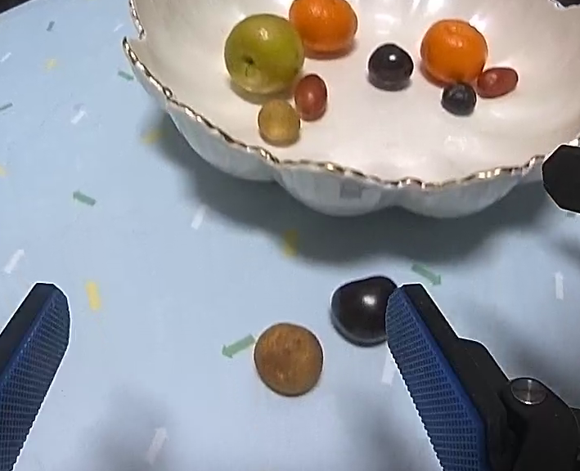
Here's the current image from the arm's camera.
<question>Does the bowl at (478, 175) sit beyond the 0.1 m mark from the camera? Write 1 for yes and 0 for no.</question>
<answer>1</answer>
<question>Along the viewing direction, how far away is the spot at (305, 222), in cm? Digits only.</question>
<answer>24.6</answer>
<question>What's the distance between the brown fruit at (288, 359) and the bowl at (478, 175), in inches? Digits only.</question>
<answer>3.8</answer>
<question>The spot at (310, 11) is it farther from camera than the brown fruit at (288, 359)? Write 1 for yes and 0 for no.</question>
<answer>1</answer>
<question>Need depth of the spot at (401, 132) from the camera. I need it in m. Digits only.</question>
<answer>0.277</answer>
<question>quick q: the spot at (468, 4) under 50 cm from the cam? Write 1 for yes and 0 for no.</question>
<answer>1</answer>
